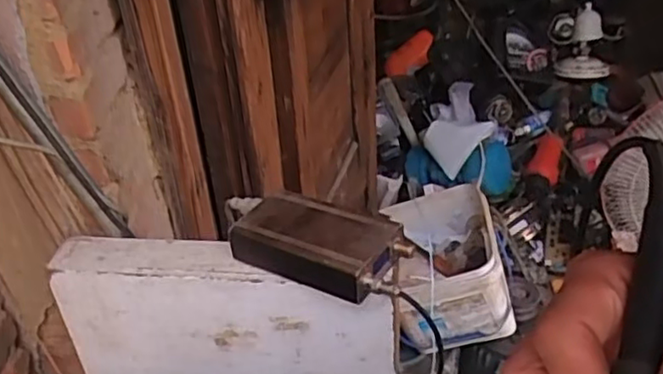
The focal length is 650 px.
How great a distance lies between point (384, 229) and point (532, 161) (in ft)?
4.571

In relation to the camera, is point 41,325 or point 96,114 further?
point 41,325

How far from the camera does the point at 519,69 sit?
2.022m

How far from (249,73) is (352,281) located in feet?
1.440

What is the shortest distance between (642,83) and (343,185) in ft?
3.996

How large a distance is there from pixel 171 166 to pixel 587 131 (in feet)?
4.528

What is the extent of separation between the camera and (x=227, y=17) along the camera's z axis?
0.845 metres

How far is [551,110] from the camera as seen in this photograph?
200.7cm

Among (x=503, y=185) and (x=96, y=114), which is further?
(x=503, y=185)

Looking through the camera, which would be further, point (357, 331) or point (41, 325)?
point (41, 325)

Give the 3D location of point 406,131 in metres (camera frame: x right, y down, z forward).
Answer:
(0.215, -0.162, 1.926)

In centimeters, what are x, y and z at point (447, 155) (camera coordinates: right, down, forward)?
(30.8, -8.4, 177.0)

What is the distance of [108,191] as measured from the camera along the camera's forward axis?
759mm

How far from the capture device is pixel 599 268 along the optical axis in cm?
25.8

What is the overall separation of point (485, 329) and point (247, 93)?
23.46 inches

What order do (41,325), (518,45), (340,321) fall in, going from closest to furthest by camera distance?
(340,321), (41,325), (518,45)

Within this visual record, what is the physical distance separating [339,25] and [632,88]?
4.190 ft

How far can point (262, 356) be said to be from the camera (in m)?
0.664

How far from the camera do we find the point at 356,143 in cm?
143.4

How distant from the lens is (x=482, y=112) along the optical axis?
187.1 cm

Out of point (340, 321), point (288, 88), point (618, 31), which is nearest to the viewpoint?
point (340, 321)

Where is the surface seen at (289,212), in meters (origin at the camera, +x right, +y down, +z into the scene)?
(-0.041, 0.025, 0.632)

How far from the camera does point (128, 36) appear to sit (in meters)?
0.822
